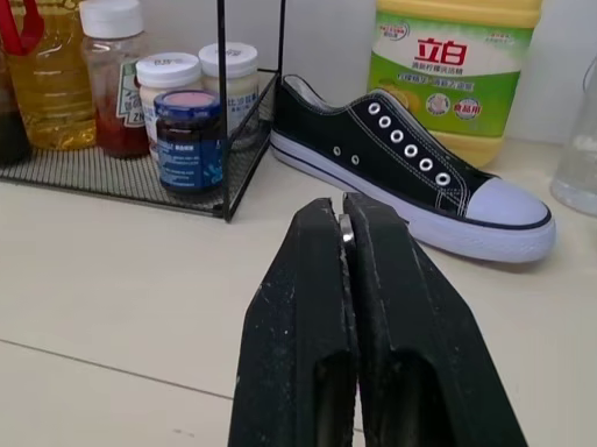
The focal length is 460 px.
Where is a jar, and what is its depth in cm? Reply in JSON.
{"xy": [189, 114], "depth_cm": 36.5}
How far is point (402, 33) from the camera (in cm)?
42.2
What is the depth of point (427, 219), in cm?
35.4
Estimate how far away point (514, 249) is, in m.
0.330
